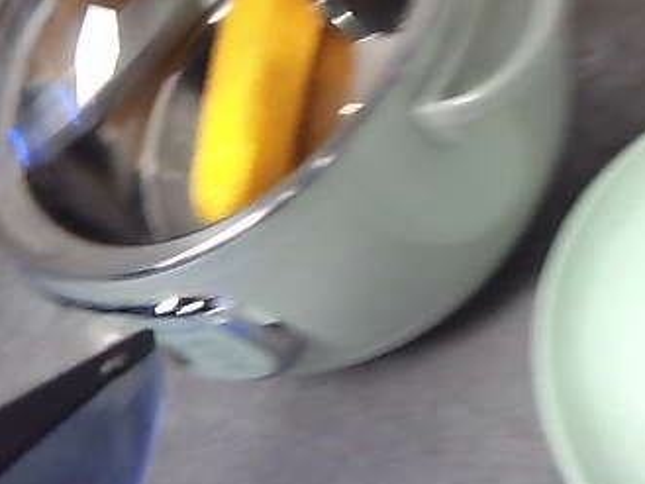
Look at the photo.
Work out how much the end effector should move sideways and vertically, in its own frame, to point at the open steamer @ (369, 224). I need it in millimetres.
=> To center the open steamer @ (369, 224) on the tool axis, the gripper moves 17 millimetres to the left and 51 millimetres down.
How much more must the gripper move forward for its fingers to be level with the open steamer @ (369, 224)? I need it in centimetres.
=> 16.1 centimetres forward.
